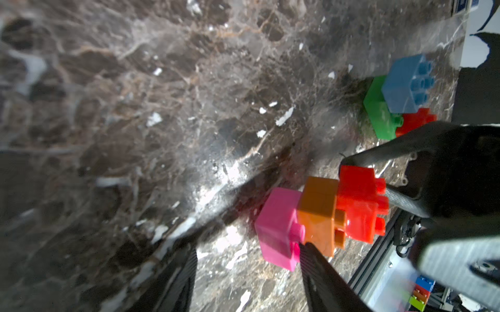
The side offset from the fingertips to the green brick located at [378, 116] works out to 137 mm to the right.
The side offset from the fingertips to the light blue brick located at [403, 86] works out to 127 mm to the right.
Seen from the hand camera, aiming at the green brick located at [378, 116] calls for a shift up.
Per the wrist feed, pointing the jaws at the light blue brick located at [403, 86] needs a move up.
The approach-axis offset between the TCP and the green brick located at [378, 116] is 113 mm.
